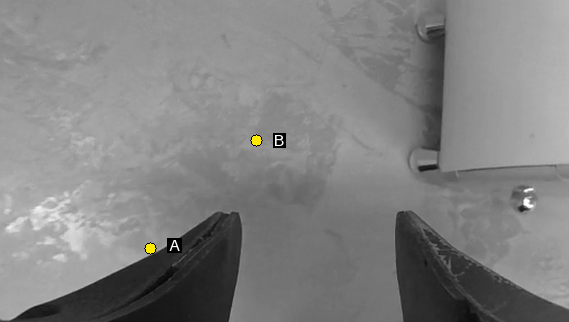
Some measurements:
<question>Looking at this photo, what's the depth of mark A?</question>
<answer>It's 13 inches away.</answer>
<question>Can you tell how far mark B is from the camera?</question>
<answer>I'd estimate 14 inches.</answer>
